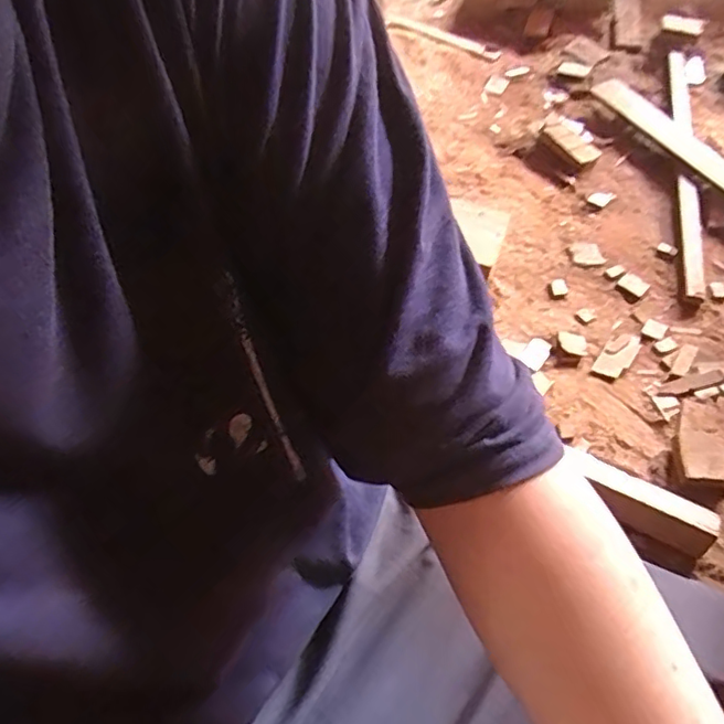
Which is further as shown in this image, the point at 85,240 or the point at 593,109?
the point at 593,109

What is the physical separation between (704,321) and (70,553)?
2.744 ft

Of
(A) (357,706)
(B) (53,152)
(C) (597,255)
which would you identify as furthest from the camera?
(C) (597,255)

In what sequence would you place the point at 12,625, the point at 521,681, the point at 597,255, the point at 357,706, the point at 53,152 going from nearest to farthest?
the point at 53,152
the point at 12,625
the point at 521,681
the point at 357,706
the point at 597,255

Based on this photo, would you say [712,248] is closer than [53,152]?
No

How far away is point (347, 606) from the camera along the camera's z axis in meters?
0.453

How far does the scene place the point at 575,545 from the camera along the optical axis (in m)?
0.271

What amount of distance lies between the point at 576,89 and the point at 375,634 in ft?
3.468

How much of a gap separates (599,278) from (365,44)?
2.407 feet

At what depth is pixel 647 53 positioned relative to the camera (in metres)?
1.195

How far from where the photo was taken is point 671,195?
0.988 m

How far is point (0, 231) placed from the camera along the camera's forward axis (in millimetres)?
191

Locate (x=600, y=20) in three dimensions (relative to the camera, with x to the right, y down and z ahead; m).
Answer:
(0.469, -0.670, 1.232)

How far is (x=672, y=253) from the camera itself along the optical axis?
0.923 m

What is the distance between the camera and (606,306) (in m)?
0.877

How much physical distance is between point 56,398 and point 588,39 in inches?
50.53

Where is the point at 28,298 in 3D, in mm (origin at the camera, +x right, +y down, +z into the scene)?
(-108, -21, 203)

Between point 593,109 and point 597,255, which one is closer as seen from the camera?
point 597,255

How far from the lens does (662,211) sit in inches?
37.95

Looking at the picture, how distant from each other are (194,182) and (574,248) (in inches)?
29.97

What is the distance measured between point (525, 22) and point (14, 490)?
1.366 m

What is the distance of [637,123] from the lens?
3.456ft

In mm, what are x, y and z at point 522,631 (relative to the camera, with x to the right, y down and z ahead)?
(72, 121, 282)
